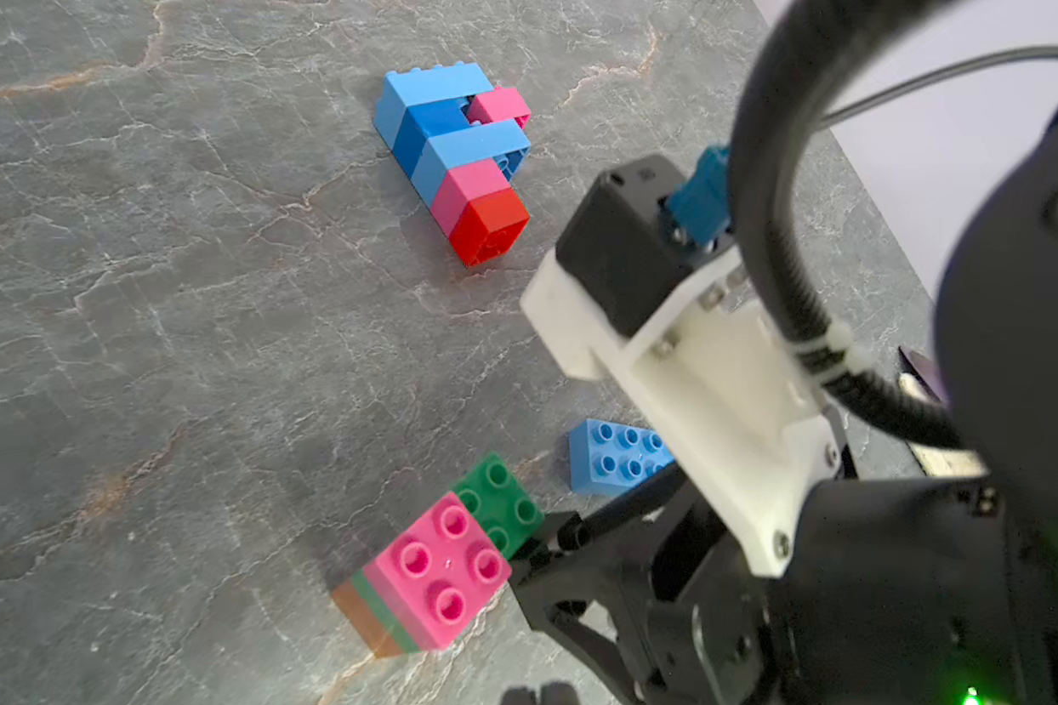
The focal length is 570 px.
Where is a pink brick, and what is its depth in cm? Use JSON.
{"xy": [440, 573], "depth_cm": 17.0}
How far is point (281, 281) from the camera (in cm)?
26.6
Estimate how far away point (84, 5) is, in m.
0.27
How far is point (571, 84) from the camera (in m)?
0.43
